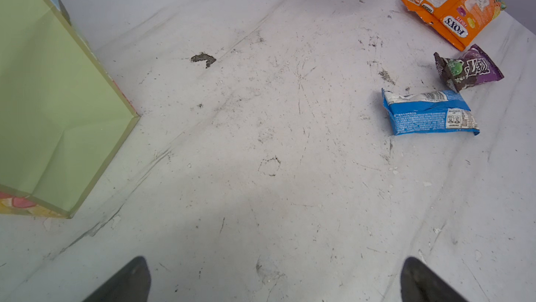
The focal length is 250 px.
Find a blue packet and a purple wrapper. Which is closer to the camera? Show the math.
Blue packet: at (429, 113), depth ≈ 30.1 cm
Purple wrapper: at (469, 69), depth ≈ 33.5 cm
Comparison: 30.1 < 33.5
Closer: blue packet
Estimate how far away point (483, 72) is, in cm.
35.5
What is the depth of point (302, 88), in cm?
32.6
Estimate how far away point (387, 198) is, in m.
0.263
